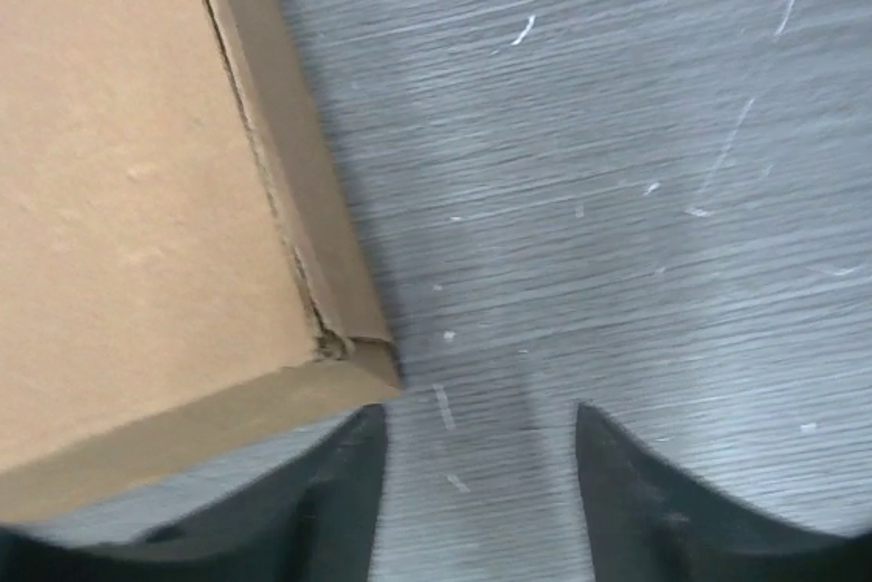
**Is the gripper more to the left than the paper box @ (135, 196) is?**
No

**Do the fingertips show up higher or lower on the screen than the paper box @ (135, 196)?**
Lower

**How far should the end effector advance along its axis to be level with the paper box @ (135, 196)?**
2.0 inches

